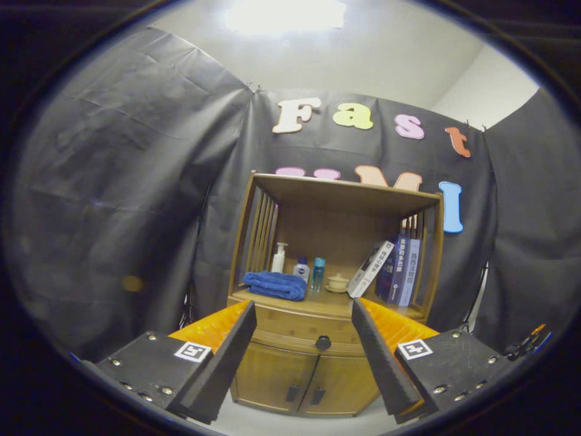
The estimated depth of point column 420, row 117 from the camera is 98 centimetres.
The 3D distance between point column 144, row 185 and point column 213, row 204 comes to 38 centimetres.
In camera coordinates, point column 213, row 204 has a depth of 90 centimetres.
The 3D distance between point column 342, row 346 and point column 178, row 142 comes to 98 centimetres.
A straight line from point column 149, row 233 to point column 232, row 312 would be 68 centimetres long.
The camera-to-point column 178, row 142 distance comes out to 67 centimetres.
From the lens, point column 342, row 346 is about 39 centimetres away.
